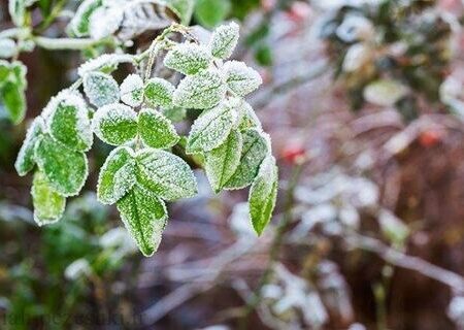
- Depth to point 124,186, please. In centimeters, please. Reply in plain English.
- Close to 40.4 centimeters.
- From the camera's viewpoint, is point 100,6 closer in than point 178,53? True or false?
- false
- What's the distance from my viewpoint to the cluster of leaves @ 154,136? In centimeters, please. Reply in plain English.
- Around 41.1 centimeters.
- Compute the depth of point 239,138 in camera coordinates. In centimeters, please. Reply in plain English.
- Depth: 40.7 centimeters.
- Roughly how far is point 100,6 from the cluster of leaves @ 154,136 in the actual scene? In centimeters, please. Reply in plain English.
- ~12.0 centimeters
